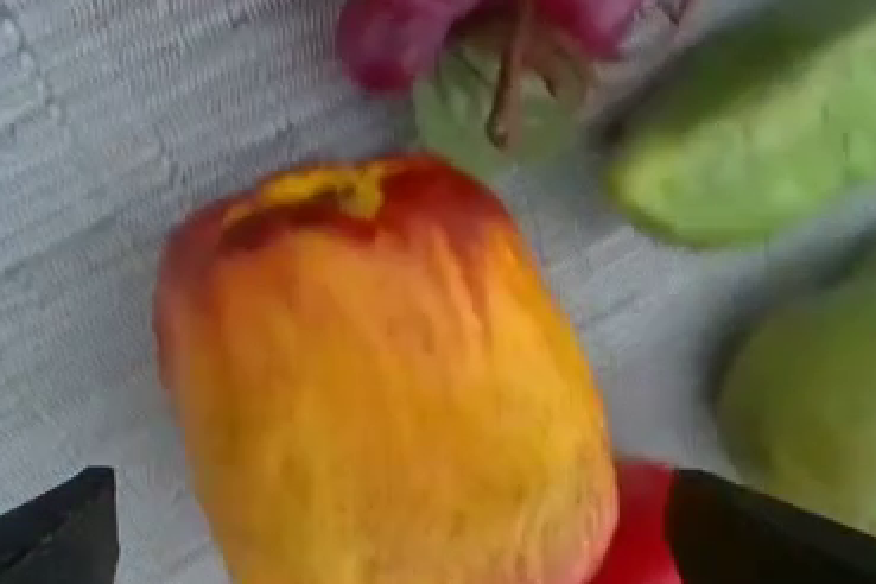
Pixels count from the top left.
> The orange-yellow fruit - up or down from the gripper axis in the wrist image?
up
> My fingers vs the orange-yellow fruit: how far apart, left to right (mm)? Just the number. Use signs: + is right.
-4
